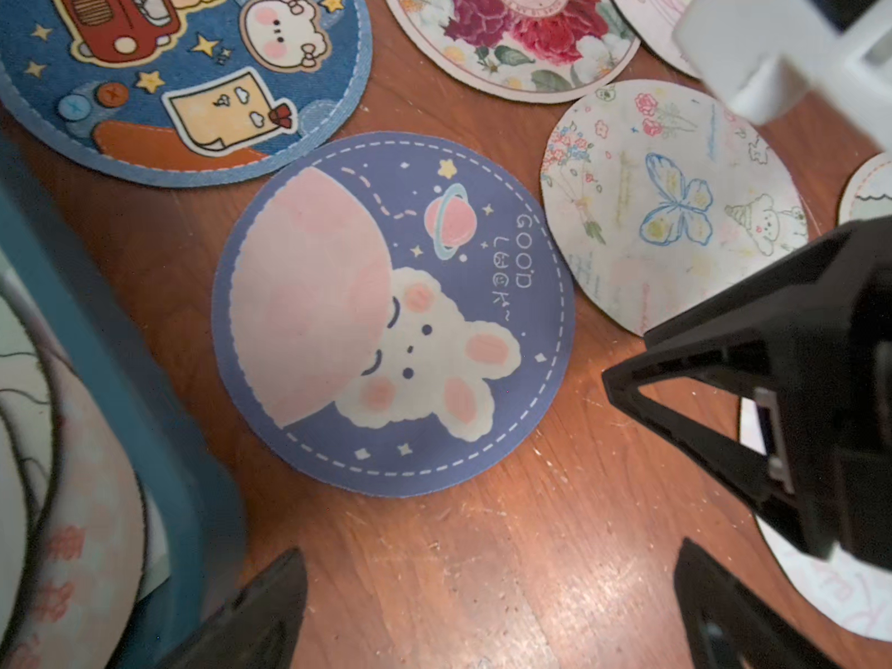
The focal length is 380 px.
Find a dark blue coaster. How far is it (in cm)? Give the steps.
Position in the image: (392, 291)
Endpoints: (321, 148), (460, 481)
Size in pixels = √((460 − 321)² + (481 − 148)²) = 361 px
Real size ≈ 17.9 cm
Depth = focal length × real size ÷ size in pixels = 380 × 17.9 ÷ 361 = 18.8 cm
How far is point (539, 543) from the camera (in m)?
0.182
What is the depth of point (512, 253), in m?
0.208
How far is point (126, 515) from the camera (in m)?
0.154
